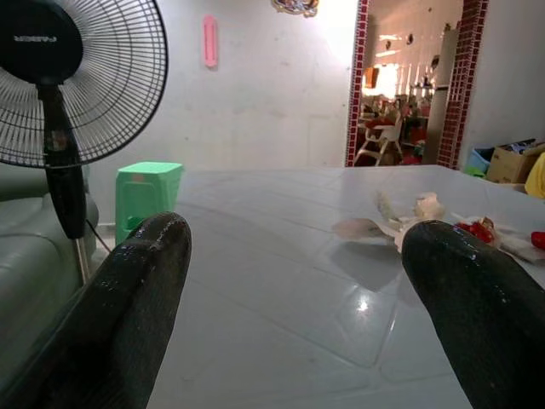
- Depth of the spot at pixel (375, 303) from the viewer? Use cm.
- The camera is 34.1 centimeters from the spot at pixel (375, 303).
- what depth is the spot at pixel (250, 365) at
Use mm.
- It's roughly 258 millimeters from the lens.
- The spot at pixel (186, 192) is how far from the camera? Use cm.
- I'd estimate 71.9 centimeters.
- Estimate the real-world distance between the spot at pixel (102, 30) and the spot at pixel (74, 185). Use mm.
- ~328 millimeters
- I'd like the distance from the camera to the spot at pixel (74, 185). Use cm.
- 76.1 centimeters.
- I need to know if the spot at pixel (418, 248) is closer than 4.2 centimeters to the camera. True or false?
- False
